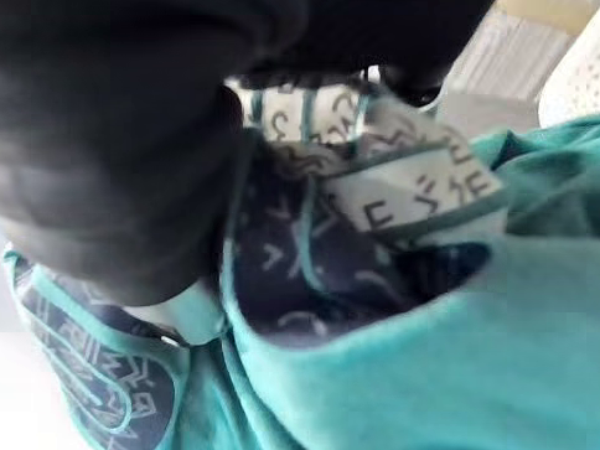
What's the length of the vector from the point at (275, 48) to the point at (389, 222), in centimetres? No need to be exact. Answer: That's roughly 4 centimetres.
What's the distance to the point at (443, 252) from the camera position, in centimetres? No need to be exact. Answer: Somewhere near 8 centimetres.
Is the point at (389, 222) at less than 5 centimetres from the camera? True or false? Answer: false
